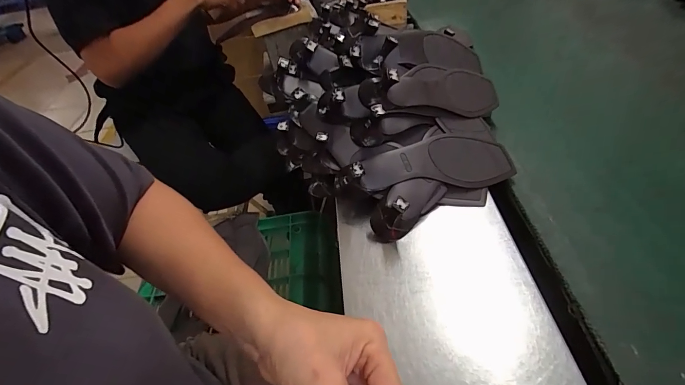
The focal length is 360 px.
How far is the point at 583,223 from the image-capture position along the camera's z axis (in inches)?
16.66

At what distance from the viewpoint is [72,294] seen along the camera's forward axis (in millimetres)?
188

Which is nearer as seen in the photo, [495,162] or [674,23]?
[495,162]

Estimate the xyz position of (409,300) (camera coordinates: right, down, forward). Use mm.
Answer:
(69, 112, 371)

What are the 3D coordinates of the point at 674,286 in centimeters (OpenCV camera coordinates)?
(34.2, 9.7, 37.1)

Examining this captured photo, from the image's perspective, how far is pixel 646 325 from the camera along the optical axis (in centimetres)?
34.1

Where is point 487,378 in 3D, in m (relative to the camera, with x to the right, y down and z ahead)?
(0.125, 0.160, 0.309)

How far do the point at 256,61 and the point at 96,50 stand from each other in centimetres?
74.8

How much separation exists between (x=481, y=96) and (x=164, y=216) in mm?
460

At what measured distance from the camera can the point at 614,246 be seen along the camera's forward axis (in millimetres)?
402

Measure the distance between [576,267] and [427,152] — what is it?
0.21 m

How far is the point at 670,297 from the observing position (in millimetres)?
360

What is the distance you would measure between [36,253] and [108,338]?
5.7 centimetres

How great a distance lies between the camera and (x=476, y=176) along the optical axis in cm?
46.0

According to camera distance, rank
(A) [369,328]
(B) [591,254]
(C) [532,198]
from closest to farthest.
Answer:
(A) [369,328]
(B) [591,254]
(C) [532,198]

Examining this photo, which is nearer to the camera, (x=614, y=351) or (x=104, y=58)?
(x=614, y=351)

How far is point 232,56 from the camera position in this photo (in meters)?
1.48

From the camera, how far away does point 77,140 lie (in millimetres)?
281

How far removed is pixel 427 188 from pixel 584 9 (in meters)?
0.82

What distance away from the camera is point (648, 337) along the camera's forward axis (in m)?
0.33

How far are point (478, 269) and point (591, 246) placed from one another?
0.14 metres

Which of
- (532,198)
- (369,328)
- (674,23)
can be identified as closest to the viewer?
(369,328)

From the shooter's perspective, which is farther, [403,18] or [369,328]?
[403,18]
